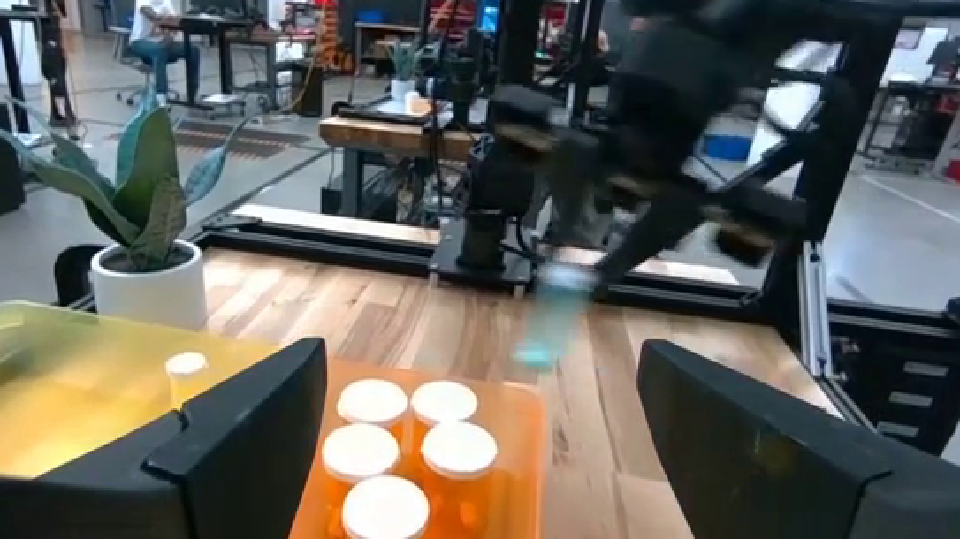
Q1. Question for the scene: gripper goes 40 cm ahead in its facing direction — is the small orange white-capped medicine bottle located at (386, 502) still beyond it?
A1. no

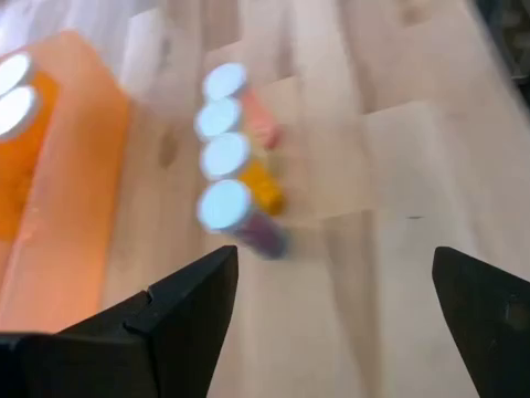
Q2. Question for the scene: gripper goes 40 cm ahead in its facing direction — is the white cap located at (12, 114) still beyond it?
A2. no

